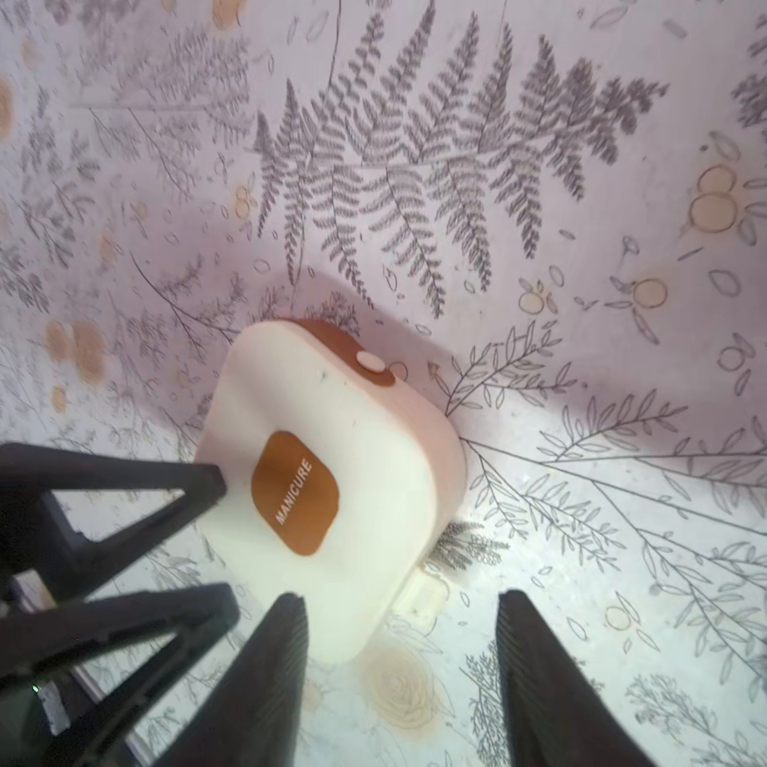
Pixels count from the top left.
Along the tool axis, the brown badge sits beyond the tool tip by 7 centimetres.
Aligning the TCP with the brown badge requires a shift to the left.
